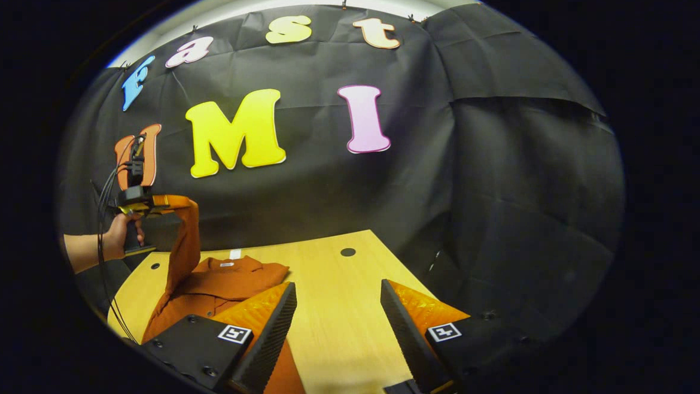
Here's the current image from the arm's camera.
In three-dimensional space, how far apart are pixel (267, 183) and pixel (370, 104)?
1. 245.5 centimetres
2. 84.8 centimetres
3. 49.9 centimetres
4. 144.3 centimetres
3.
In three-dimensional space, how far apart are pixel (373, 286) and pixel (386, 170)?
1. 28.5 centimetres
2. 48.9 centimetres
2.
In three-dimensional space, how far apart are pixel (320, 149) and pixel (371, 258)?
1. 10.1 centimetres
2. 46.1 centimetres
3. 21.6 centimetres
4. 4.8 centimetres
2.
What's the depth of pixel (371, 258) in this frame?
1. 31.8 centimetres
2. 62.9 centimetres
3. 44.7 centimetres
2.
